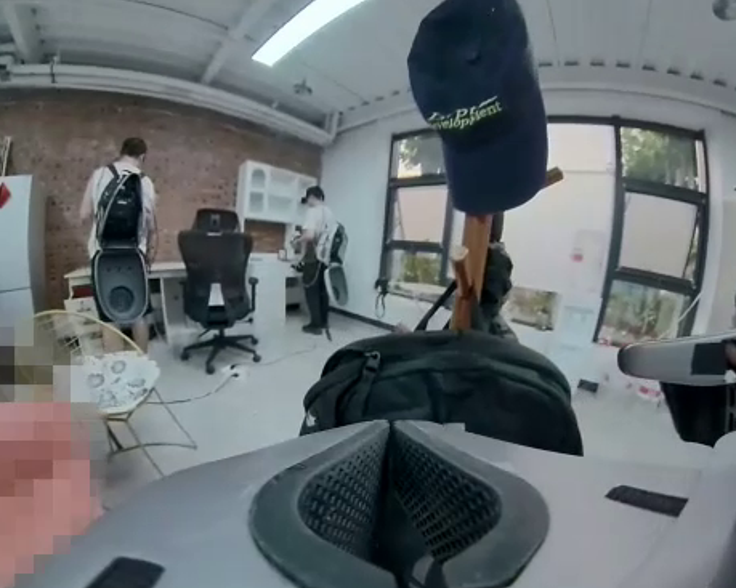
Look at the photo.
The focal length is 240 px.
Input: Distance of the spot at pixel 592,217 from the lens?
Options: 109 cm | 168 cm
Output: 168 cm
Input: Kindly provide the distance between the spot at pixel 236,295 and the spot at pixel 376,257.
Options: 109 cm | 311 cm | 184 cm
Output: 184 cm
Input: Measure the spot at pixel 592,217 to the spot at pixel 571,313, straight line.
Options: 68 cm | 102 cm
Output: 102 cm
Input: Which of the spot at pixel 571,313 and the spot at pixel 257,124 is the camera farther from?
Options: the spot at pixel 571,313 | the spot at pixel 257,124
Output: the spot at pixel 257,124
Input: Nearer to camera: the spot at pixel 392,92, or the spot at pixel 542,196?
Options: the spot at pixel 392,92 | the spot at pixel 542,196
Output: the spot at pixel 542,196
Input: what is distance of the spot at pixel 236,295 to the camera
Options: 332 cm | 1207 cm | 174 cm | 633 cm
Output: 174 cm
Input: 200 cm — is the spot at pixel 376,257 closer than that to the camera?
Options: No | Yes
Output: No
